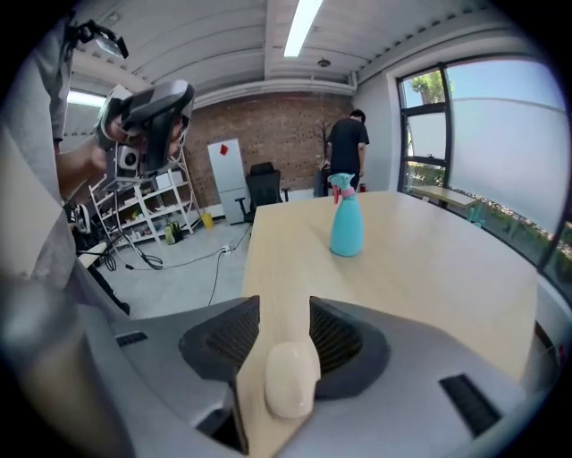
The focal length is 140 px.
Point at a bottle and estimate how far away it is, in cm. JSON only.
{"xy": [344, 219], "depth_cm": 27.9}
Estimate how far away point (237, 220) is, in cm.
254.6
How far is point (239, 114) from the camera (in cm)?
211.3
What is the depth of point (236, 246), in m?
1.848
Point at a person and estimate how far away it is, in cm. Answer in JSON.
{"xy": [346, 156], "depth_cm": 151.7}
